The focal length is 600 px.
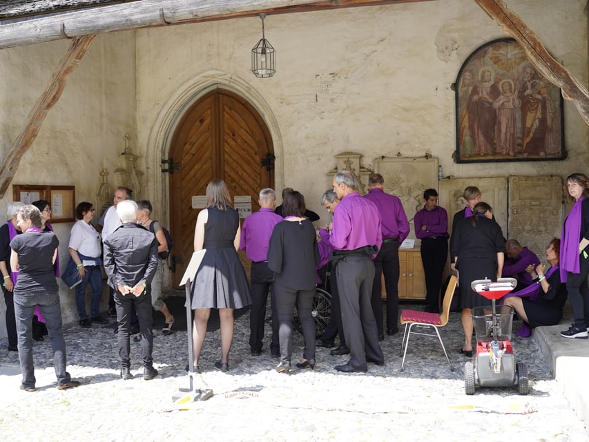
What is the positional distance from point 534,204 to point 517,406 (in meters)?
4.62

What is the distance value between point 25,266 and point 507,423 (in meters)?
3.78

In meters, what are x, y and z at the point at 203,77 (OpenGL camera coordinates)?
(-1.45, 2.28, -9.47)

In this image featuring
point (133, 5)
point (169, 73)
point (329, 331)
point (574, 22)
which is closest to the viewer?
point (133, 5)

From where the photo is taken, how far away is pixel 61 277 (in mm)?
7289

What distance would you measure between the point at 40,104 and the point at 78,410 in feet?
11.4

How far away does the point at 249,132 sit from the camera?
959cm

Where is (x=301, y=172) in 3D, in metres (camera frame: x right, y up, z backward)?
(0.11, 0.75, -9.13)

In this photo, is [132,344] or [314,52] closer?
[132,344]

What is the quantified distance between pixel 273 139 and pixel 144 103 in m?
2.24

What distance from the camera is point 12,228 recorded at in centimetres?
611

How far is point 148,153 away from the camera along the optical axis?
31.5 ft

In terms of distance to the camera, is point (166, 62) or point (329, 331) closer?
point (329, 331)

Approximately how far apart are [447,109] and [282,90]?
2.46 meters

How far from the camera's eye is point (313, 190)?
9.07 meters

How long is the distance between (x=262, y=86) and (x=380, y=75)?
1822 millimetres

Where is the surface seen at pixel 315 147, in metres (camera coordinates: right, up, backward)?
(0.31, 1.12, -9.05)

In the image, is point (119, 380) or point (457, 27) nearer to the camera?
point (119, 380)

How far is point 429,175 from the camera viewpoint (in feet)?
28.3

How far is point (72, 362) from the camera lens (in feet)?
18.5

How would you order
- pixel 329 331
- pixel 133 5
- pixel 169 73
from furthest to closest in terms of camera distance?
pixel 169 73, pixel 329 331, pixel 133 5

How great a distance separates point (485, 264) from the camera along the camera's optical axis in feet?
18.1

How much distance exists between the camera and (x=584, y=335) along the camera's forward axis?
5593 mm
